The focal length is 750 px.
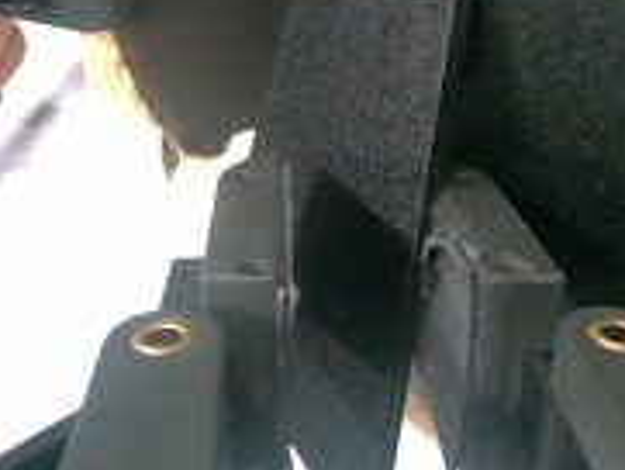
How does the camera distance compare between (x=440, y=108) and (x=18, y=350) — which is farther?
(x=18, y=350)

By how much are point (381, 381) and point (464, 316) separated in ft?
0.066

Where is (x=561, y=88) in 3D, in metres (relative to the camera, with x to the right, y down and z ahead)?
(0.038, -0.023, 0.116)

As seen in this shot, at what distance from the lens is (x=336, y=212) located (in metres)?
0.105

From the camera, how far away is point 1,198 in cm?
28.6

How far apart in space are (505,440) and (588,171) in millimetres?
52

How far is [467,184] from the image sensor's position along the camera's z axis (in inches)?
3.87

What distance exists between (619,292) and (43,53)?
0.295 meters

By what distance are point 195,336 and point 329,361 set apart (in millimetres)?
37

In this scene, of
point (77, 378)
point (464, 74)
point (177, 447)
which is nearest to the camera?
point (177, 447)

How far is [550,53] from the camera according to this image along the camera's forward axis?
0.116 m

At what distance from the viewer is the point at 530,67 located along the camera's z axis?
0.106m

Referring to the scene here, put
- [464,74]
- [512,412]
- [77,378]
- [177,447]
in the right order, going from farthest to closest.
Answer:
[77,378], [464,74], [512,412], [177,447]

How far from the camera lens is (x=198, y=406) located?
2.43 inches

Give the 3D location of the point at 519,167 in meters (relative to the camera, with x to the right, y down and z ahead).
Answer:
(0.029, -0.009, 0.104)

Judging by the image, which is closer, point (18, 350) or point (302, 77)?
point (302, 77)

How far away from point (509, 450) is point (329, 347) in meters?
0.030

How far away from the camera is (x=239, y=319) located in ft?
0.243

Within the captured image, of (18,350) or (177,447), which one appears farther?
(18,350)

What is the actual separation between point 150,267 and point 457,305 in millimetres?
137

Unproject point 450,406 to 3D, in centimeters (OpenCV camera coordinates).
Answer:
(1.5, 1.9, 8.5)

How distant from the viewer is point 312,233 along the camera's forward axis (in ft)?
0.357

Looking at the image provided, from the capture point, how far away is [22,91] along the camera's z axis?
323 millimetres
